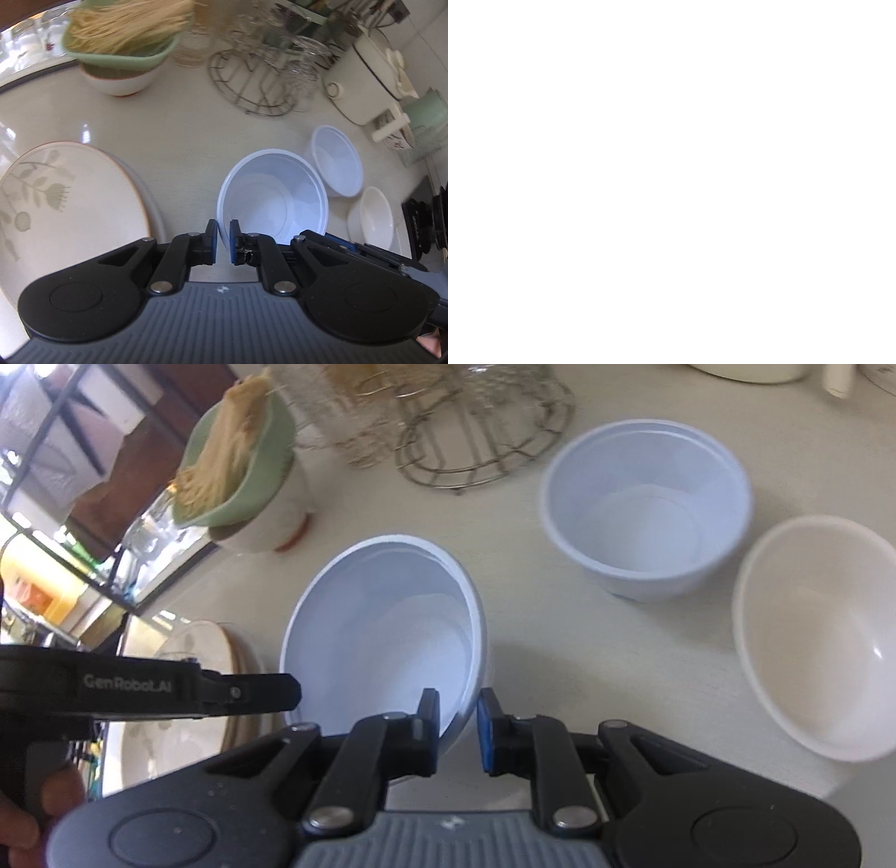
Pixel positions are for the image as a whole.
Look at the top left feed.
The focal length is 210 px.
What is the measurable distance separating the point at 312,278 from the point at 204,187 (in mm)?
198

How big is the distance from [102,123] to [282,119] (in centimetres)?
28.4

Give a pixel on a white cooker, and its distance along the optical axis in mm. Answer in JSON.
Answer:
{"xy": [370, 84], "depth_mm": 327}

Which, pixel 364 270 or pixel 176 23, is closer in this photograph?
pixel 364 270

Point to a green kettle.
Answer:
(428, 112)

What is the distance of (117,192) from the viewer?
0.577 ft

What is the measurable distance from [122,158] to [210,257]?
0.187 m

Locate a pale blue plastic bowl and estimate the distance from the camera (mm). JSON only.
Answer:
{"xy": [271, 196], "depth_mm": 216}

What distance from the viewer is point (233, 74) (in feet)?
1.122

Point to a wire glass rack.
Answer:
(260, 76)

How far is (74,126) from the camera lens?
8.70 inches

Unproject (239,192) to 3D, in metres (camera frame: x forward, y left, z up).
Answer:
(0.205, -0.015, -0.016)

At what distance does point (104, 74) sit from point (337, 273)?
0.849 ft

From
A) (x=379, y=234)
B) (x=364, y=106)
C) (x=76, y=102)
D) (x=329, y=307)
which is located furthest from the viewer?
(x=364, y=106)

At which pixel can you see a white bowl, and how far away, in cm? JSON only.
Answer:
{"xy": [375, 218], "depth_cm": 32.4}

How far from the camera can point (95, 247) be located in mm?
179

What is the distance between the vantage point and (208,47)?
0.298 metres

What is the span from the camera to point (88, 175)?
179mm

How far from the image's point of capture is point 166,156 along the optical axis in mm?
252

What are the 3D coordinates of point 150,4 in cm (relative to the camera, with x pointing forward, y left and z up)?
(15.1, 7.5, 17.6)

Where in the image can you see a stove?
[428,221]

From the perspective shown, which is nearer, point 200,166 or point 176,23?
point 176,23

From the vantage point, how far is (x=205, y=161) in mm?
267
